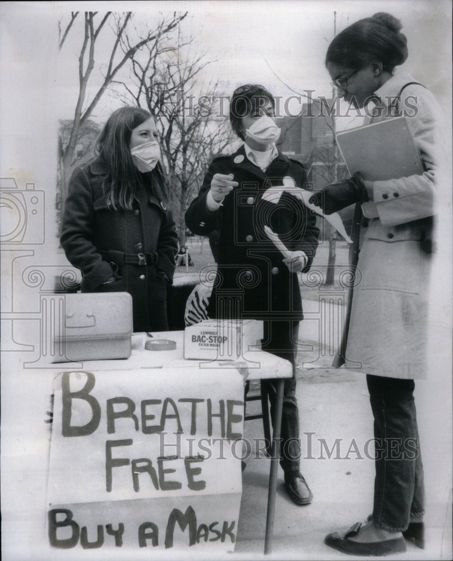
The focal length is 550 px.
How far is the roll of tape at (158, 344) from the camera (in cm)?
253.5
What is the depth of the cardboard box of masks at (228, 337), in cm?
245.3
